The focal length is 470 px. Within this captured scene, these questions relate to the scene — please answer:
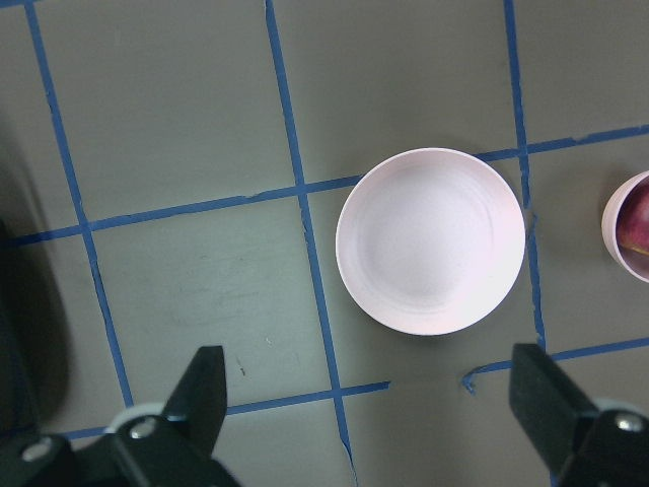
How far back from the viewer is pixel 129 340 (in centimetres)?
53.3

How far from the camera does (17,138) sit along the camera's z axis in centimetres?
49.6

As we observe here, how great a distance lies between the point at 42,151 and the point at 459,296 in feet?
1.550

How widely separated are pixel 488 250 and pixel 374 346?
16.5 centimetres

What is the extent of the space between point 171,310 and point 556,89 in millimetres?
476

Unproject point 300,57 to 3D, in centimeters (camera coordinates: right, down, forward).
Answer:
(-3.3, -18.9, 48.6)

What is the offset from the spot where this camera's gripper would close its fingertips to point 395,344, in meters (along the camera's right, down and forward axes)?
(0.060, 0.077, 0.378)

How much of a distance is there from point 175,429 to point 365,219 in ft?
1.337

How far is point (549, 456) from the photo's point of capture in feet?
0.386

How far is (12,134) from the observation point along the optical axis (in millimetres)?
495

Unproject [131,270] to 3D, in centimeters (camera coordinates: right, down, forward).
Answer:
(-22.1, 3.1, 52.0)

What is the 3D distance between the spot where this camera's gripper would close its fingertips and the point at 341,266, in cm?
33.5

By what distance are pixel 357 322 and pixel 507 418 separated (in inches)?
8.36

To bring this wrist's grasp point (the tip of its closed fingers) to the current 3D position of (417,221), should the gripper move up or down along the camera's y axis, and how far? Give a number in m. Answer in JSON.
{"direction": "up", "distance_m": 0.060}

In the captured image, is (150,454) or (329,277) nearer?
(150,454)

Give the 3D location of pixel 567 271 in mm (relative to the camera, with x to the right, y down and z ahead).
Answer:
(260, 33, 525)

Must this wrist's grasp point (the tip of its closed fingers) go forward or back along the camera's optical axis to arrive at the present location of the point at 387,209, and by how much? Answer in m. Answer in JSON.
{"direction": "forward", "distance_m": 0.347}

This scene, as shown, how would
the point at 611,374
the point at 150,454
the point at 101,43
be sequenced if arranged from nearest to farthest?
the point at 150,454
the point at 101,43
the point at 611,374

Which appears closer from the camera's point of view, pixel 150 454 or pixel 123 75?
pixel 150 454

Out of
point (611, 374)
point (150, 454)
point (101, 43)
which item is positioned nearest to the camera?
point (150, 454)

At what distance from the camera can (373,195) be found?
19.55 inches

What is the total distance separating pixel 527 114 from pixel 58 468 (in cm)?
51.2

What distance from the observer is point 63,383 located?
1.776ft

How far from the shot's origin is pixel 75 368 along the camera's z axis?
0.538 metres

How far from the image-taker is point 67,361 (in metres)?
0.537

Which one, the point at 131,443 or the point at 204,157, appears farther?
the point at 204,157

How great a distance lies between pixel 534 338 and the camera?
537 millimetres
